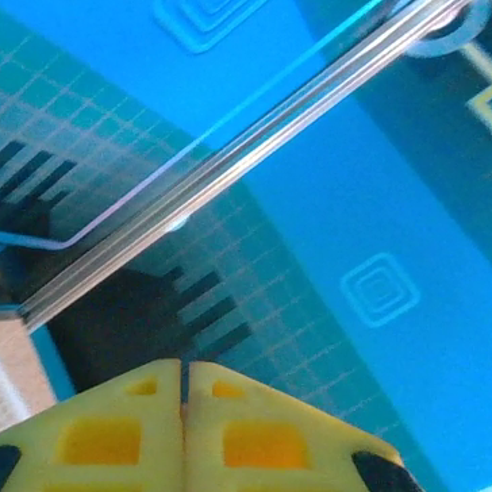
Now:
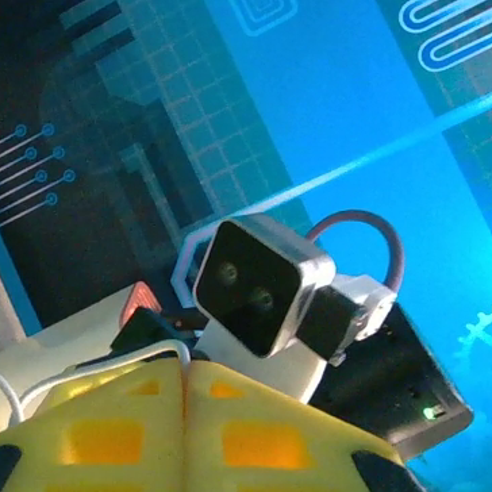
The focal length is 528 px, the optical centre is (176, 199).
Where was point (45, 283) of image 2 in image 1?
out of view
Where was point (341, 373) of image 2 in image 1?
out of view
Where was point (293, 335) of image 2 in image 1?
out of view
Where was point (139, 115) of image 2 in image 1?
hidden
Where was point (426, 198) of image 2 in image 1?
out of view
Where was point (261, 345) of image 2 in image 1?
out of view
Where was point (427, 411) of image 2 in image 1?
out of view
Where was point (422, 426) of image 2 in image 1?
out of view
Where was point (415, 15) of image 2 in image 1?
out of view
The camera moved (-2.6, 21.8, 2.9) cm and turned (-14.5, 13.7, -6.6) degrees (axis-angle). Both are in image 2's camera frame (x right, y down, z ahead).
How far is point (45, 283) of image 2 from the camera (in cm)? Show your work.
In image 1: out of view, so can't triangulate
Estimated depth ≈ 76.5 cm
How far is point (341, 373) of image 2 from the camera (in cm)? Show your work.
In image 1: out of view, so can't triangulate
Estimated depth ≈ 24.1 cm
